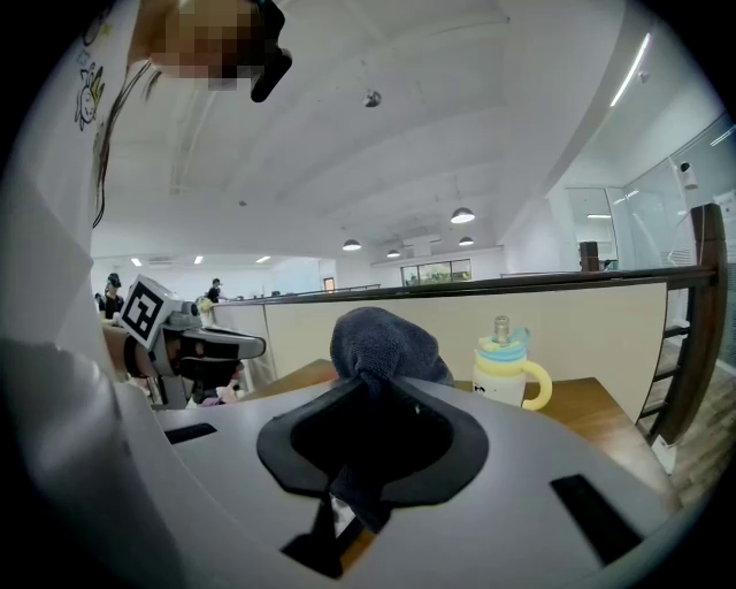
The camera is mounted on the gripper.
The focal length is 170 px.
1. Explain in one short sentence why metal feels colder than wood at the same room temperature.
Metal conducts heat away from your skin faster than wood does.
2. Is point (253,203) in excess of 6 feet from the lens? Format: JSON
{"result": true}
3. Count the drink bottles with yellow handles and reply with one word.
One
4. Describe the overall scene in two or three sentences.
A wide fisheye view shows a dark cloth held by a black gripper above a wooden table, with a yellow-handled drink bottle nearby. Behind a low partition is a bright, open room with a white ceiling, hanging lamps and glass walls on the right. Another device bearing a black-and-white square marker is on the left, and a few people are in the background.
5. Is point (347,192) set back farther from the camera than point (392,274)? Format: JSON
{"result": false}
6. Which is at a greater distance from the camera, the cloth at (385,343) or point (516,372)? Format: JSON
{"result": "point (516,372)"}
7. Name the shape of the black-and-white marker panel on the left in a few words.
A square
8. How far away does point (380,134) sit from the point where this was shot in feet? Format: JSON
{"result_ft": 7.9}
